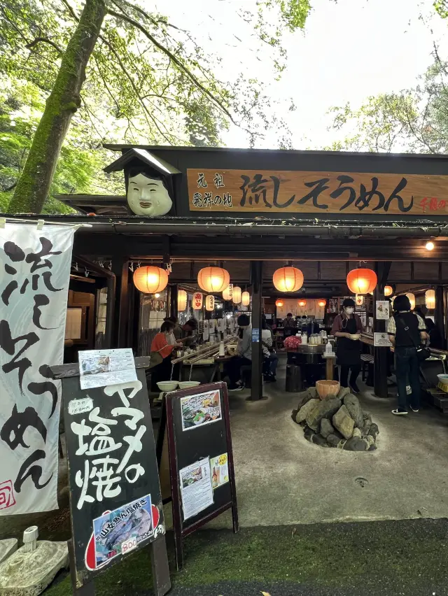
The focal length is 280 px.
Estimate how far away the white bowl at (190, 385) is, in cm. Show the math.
Opposite edges: (178, 385), (200, 383)
Physical size: about 39.1 cm
Apparent size = sqrt((200 - 178)^2 + (385 - 383)^2) = 22 px
Distance = focal length * physical size / apparent size = 280 * 39.1 / 22 = 497.6 cm
